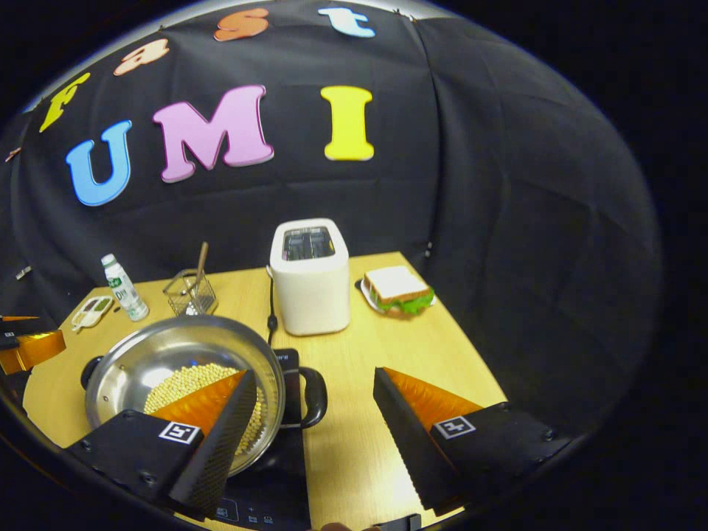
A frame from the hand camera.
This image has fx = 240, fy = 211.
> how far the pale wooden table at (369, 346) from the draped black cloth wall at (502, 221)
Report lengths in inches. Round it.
Roughly 24 inches
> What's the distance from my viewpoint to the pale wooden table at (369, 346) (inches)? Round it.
Roughly 15 inches
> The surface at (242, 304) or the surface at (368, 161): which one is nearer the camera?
The surface at (242, 304)
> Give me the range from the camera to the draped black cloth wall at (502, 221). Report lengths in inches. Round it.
Roughly 25 inches
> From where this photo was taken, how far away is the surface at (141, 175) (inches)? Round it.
Roughly 19 inches
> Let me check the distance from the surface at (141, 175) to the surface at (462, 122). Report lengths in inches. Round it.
Roughly 44 inches
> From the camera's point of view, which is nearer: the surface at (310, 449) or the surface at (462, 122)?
The surface at (310, 449)
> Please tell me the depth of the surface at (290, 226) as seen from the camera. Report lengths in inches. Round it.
Roughly 19 inches
